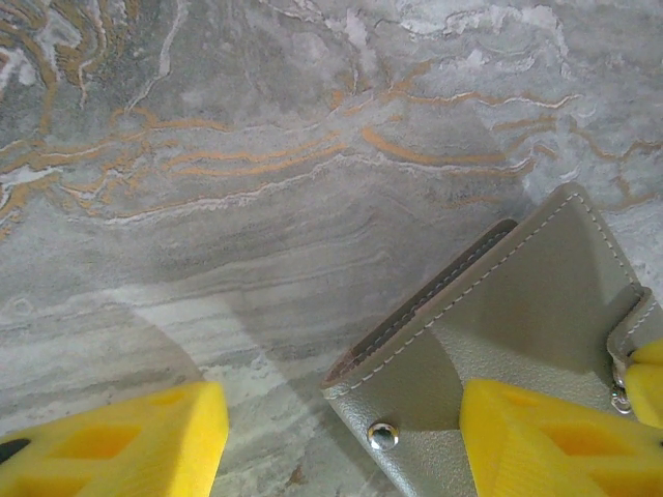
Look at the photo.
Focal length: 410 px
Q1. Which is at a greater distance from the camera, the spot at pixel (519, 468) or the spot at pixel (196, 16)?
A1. spot at pixel (196, 16)

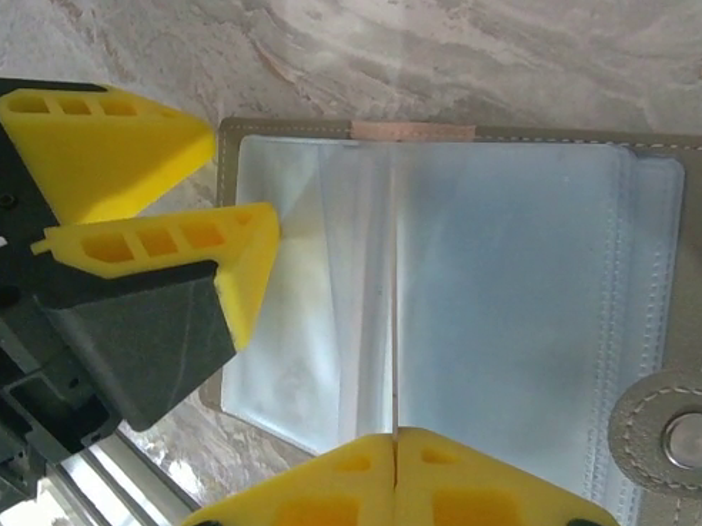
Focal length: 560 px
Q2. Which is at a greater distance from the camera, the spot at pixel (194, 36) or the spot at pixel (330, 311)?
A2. spot at pixel (194, 36)

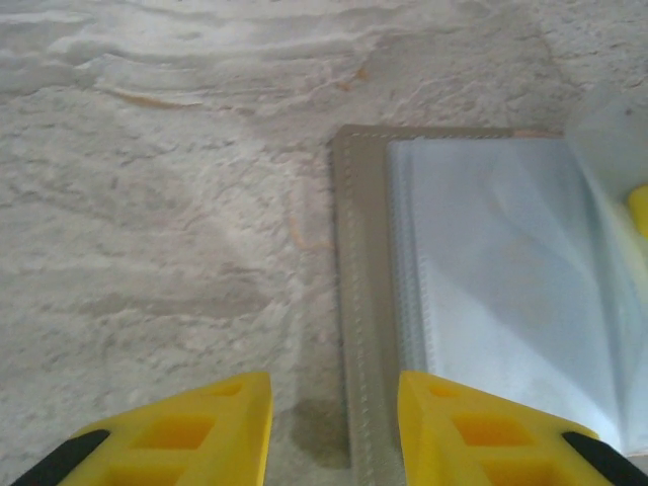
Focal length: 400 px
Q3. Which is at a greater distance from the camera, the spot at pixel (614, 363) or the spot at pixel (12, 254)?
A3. spot at pixel (614, 363)

